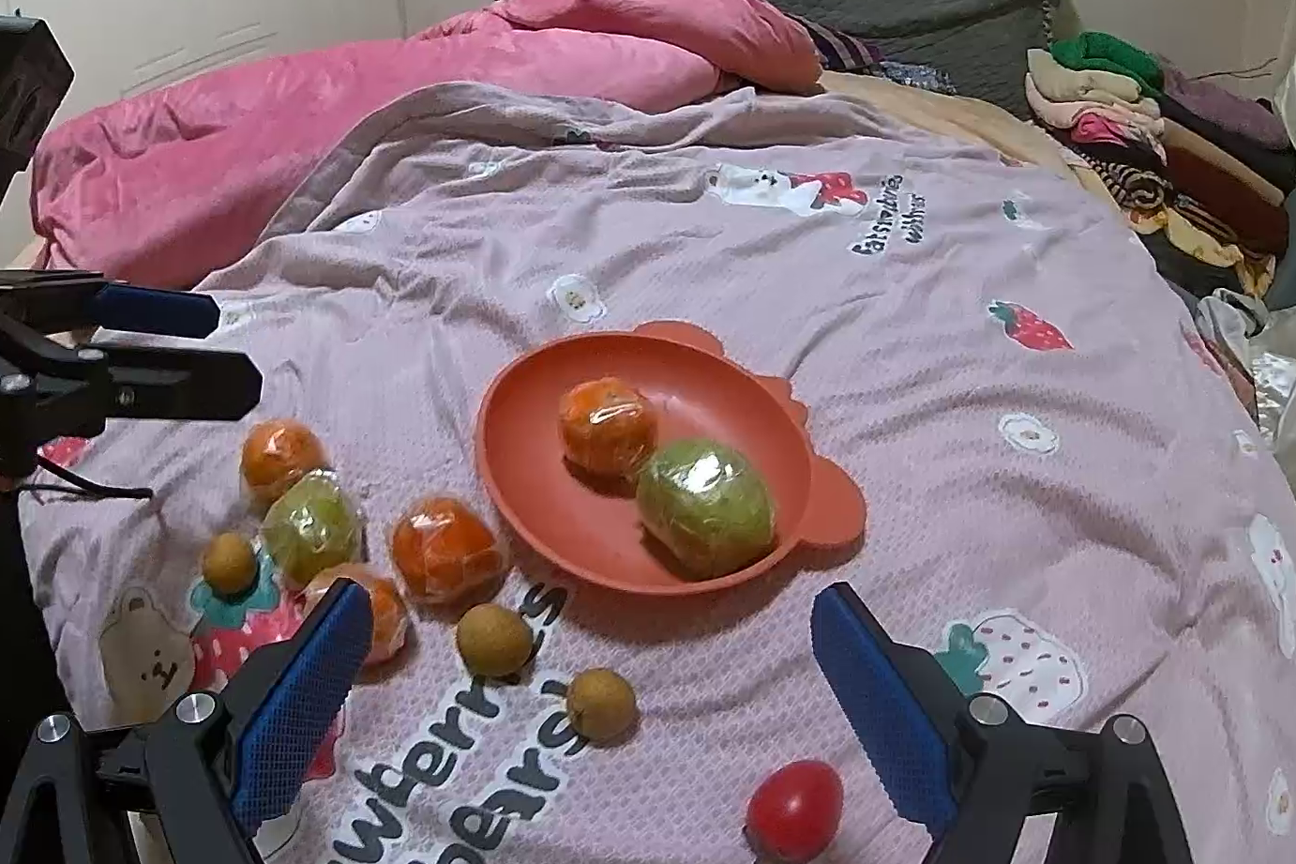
What is the larger object in real life, the green fruit near (703,497) or the red tomato near (792,820)?
the green fruit
To get to the red tomato near (792,820), must the orange plate near (589,532) move right or left in the picture?
right
The red tomato near (792,820) is the target. Does the orange plate near (589,532) need to go farther from the camera or closer to it to reach it? Answer with one word.
closer
